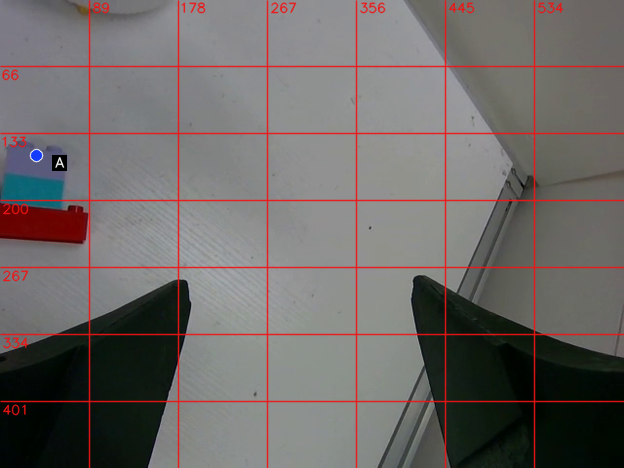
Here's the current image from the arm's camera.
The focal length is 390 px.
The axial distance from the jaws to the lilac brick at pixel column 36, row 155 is 11.9 centimeters.
